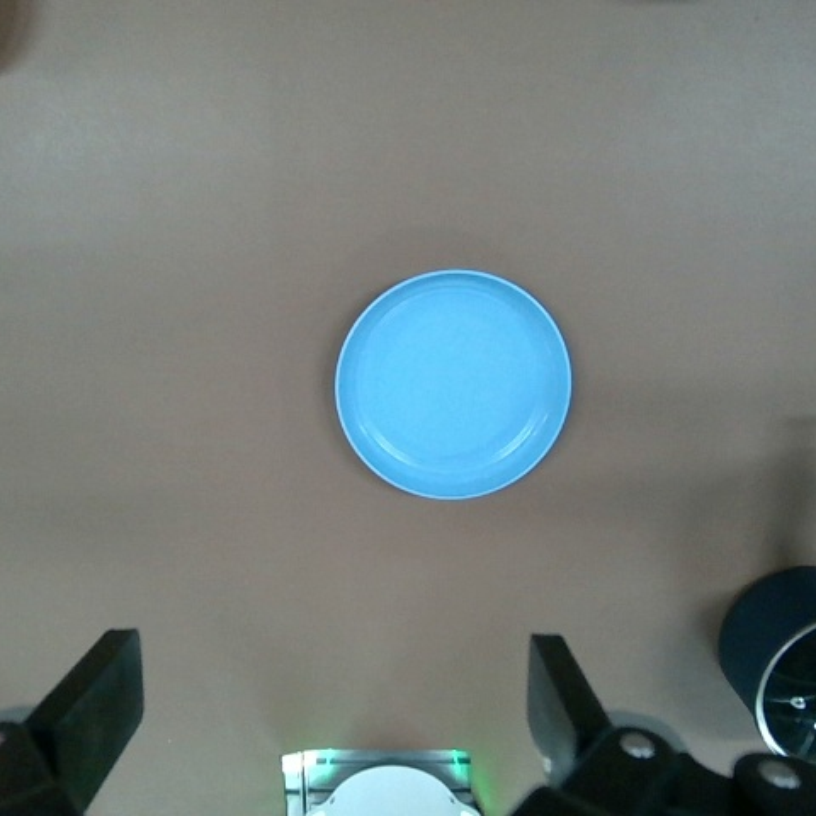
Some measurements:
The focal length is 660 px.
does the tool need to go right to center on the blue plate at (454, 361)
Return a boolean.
True
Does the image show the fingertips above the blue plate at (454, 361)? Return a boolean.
False.
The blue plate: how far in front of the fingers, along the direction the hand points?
0.414 meters.
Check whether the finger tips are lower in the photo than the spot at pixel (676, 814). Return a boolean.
False.
